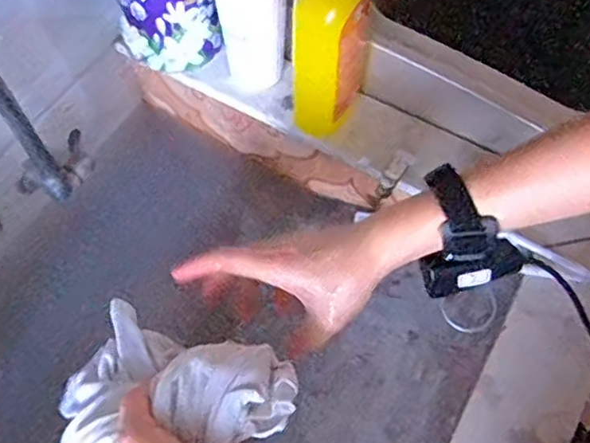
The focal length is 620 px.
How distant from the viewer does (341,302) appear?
0.42 metres

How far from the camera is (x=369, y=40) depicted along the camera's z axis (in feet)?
1.90

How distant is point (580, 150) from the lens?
0.39 metres

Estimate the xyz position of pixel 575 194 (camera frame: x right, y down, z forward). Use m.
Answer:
(0.175, -0.018, 0.386)

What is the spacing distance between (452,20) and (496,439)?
69.2 centimetres

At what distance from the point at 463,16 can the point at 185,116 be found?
49.3 centimetres

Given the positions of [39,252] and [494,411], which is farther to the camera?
[39,252]

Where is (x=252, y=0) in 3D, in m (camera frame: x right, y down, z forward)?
(-0.038, -0.201, 0.549)

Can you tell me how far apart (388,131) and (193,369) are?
32.4cm

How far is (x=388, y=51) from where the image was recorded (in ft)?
1.91

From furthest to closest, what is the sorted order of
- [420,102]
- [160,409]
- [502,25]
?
[502,25] → [420,102] → [160,409]

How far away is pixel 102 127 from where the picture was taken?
2.299ft

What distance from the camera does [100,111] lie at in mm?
702

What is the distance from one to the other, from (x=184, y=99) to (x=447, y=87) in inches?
12.09

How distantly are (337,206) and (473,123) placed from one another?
18.8cm

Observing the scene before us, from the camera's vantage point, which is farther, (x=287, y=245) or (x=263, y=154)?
(x=263, y=154)

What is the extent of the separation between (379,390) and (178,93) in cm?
40.0

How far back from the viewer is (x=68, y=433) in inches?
16.92

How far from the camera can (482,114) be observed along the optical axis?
58.1 centimetres

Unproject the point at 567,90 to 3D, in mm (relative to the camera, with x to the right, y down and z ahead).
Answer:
(423, -204, 949)

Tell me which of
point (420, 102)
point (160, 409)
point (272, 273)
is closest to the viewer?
point (160, 409)

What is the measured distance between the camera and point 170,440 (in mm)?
370
